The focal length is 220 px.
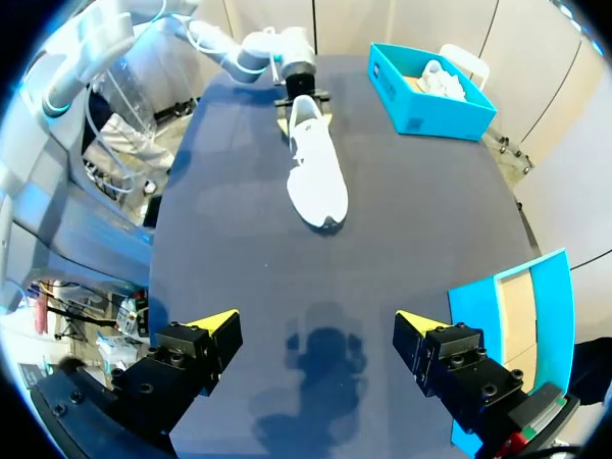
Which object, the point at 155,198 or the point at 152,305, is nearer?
the point at 152,305

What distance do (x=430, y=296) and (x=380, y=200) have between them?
0.717 ft

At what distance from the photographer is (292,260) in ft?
1.288

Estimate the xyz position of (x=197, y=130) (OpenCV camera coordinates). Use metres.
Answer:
(-0.354, -0.321, 0.577)

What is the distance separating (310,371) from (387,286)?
206 millimetres

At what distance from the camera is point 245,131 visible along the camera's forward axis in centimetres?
54.1

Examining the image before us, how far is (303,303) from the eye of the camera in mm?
361

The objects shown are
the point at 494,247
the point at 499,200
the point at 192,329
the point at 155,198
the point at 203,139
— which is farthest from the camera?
the point at 155,198

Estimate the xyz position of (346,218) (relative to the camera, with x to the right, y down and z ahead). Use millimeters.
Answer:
(78, -21, 415)

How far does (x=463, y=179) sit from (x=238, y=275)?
0.574 metres

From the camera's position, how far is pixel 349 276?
1.220 ft

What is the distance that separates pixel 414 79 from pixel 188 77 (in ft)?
7.099

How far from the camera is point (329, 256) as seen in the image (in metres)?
0.390

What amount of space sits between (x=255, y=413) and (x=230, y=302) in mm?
228

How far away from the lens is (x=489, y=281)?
0.218 meters

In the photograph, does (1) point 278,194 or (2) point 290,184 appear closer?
(2) point 290,184

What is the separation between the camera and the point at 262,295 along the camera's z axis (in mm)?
373

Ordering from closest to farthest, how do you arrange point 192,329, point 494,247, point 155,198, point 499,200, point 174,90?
point 192,329, point 494,247, point 499,200, point 155,198, point 174,90

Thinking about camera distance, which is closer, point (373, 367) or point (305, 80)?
point (373, 367)

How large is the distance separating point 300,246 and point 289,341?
176 mm

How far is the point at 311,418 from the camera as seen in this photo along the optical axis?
0.902ft

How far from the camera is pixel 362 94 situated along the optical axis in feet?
1.882

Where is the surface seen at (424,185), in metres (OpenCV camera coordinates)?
(0.269, -0.104, 0.430)
